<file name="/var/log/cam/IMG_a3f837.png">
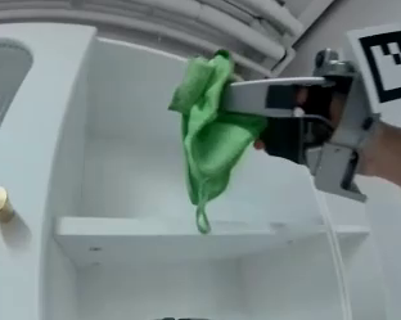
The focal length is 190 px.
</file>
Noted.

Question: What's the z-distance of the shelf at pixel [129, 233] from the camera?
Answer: ~14.5 cm.

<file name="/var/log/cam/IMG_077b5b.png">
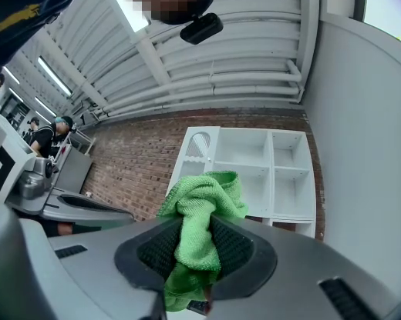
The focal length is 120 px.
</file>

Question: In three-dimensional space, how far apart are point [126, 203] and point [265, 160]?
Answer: ~157.4 cm.

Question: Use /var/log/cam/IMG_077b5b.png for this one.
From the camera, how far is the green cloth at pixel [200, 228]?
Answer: ~9.5 cm.

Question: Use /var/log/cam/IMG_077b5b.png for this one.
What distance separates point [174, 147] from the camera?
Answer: ~141.7 cm.

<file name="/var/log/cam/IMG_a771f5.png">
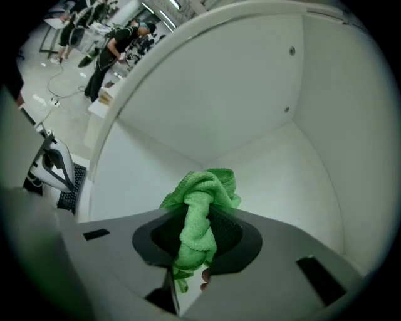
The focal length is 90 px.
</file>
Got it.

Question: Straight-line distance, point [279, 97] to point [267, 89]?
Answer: ~4.2 cm.

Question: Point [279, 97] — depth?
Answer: ~13.8 cm.

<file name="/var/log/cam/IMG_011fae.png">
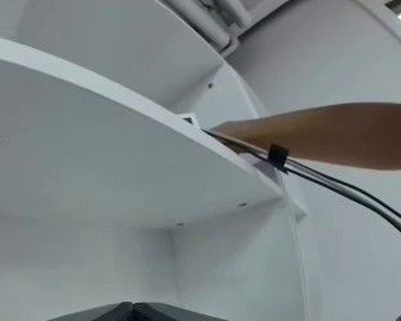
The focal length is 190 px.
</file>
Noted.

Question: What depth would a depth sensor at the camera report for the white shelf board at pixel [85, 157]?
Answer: ~11.5 cm.

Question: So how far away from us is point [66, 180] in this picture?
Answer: ~13.2 cm.

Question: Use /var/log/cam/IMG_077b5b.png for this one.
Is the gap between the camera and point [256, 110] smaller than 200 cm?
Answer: Yes.

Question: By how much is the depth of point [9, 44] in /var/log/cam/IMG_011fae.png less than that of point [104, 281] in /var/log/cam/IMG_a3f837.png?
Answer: 23.2 cm.

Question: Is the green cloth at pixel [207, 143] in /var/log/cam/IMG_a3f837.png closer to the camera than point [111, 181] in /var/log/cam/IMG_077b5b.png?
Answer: Yes.

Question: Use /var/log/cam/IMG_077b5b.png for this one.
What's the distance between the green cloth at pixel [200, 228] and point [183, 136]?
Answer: ~142.5 cm.

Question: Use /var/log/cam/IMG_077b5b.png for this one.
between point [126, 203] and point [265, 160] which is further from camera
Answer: Point [126, 203].

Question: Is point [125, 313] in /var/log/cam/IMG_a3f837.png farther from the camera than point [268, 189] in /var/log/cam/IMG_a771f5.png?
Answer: Yes.

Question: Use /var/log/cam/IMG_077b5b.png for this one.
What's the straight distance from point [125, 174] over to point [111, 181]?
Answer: ~31.3 cm.

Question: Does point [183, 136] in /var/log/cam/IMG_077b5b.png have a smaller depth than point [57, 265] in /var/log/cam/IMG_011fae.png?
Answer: No.

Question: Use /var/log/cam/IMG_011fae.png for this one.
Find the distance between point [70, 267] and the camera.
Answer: ~21.0 cm.

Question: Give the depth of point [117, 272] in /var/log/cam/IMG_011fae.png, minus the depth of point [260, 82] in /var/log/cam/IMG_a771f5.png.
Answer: 15.6 cm.

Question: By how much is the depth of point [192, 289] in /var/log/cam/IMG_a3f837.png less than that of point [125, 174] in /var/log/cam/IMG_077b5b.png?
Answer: 110.6 cm.

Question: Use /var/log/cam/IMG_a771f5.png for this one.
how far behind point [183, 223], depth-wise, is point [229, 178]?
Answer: ~2.6 cm.

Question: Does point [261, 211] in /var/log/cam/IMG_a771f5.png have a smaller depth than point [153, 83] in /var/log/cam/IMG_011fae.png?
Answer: Yes.

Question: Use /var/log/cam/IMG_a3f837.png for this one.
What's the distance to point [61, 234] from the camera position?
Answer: ~11.7 cm.

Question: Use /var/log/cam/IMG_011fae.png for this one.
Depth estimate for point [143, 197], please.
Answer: ~20.5 cm.

